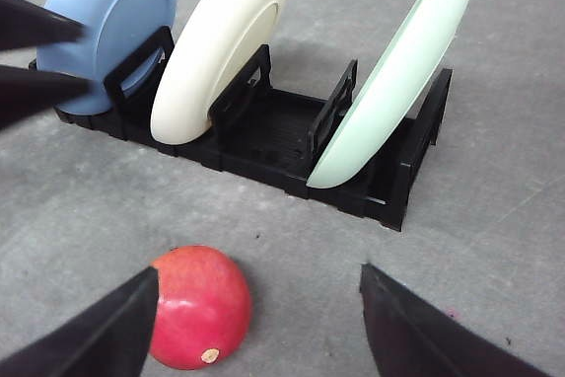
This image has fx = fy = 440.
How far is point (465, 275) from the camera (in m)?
0.333
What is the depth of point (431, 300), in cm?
32.5
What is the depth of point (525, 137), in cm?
41.1
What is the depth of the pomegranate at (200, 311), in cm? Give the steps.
Physical size ≈ 7.7 cm
Edge pixels: (199, 367), (202, 246)
Size in pixels = √((202 - 199)² + (367 - 246)²) = 121 px
Depth = focal length × physical size / size in pixels = 440 × 7.7 / 121 = 28.0 cm
